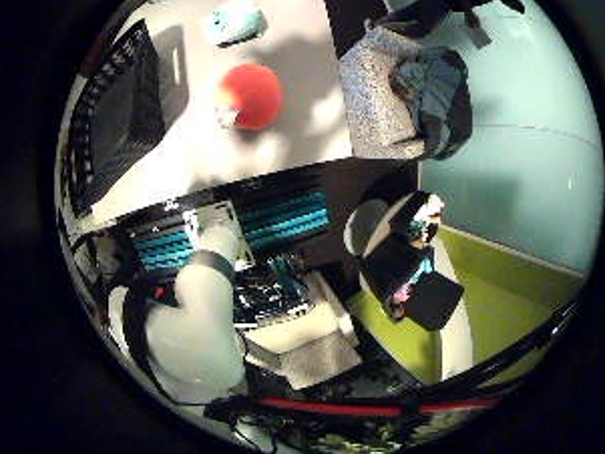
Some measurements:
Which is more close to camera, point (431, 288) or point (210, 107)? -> point (210, 107)
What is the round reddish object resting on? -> It is resting on a pale, flat surface.
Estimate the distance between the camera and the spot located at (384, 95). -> 0.561 meters
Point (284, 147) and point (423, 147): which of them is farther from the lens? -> point (423, 147)
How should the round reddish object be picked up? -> Gently, with a light grip.
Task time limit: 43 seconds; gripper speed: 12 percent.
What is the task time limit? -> The task time limit is 43 seconds.
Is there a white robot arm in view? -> Yes, a white robot arm is in view.
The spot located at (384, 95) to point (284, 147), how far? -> 0.818 meters
